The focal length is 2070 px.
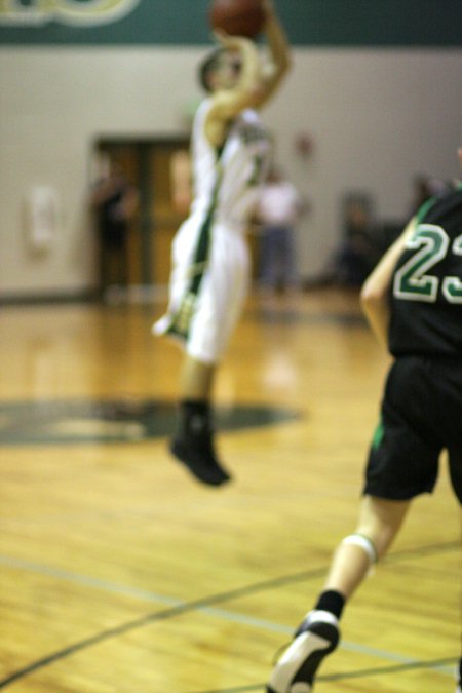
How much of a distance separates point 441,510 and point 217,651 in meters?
2.64

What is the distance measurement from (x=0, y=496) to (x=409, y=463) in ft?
12.9

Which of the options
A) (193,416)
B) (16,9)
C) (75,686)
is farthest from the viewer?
(16,9)

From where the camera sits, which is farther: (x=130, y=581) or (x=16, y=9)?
(x=16, y=9)

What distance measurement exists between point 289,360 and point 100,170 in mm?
13159

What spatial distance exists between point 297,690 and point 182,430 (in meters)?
3.69

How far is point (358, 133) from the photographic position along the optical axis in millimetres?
29159

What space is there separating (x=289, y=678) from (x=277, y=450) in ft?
18.7

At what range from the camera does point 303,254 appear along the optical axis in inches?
1171

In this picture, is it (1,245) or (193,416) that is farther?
(1,245)

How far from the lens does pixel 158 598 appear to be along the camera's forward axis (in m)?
5.60

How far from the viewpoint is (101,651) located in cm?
487

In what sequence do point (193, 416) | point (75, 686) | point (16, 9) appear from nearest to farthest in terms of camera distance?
point (75, 686) → point (193, 416) → point (16, 9)

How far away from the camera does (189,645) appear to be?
493 cm

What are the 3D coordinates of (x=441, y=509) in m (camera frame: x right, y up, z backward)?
(0.75, -0.58, -7.41)

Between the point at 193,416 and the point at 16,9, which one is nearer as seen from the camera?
the point at 193,416

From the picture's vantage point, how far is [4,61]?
2618 cm

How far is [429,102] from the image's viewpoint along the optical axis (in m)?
28.1

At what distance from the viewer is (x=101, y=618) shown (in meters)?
5.27

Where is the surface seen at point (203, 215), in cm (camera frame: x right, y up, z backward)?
(-10, 48, -757)

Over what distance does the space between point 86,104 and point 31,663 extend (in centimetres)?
2275

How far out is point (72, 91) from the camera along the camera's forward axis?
1057 inches

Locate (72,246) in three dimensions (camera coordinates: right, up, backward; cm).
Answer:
(-211, 132, -2754)
